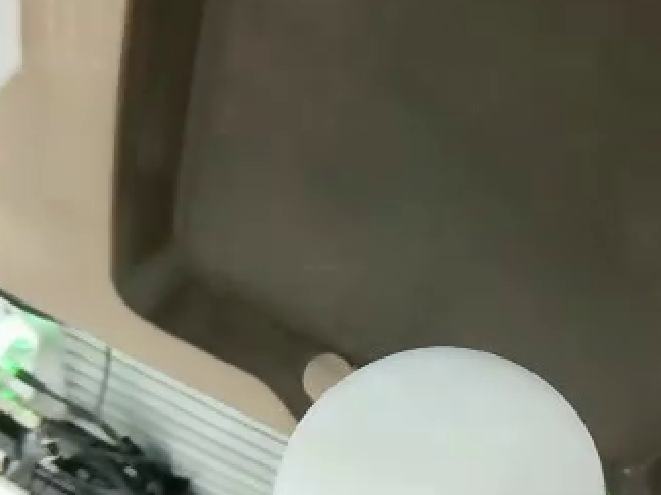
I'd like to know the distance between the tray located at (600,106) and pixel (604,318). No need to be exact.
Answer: approx. 93 mm
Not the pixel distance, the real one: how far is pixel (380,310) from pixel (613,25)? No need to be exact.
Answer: approx. 164 mm
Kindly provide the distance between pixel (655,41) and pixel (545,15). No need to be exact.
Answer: approx. 35 mm
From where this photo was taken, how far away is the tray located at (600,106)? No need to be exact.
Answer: approx. 226 mm
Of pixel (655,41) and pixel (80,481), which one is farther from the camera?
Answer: pixel (80,481)
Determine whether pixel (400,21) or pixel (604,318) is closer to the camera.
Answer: pixel (400,21)
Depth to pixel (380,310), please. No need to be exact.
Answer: approx. 324 mm
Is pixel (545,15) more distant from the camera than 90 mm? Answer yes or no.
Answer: yes
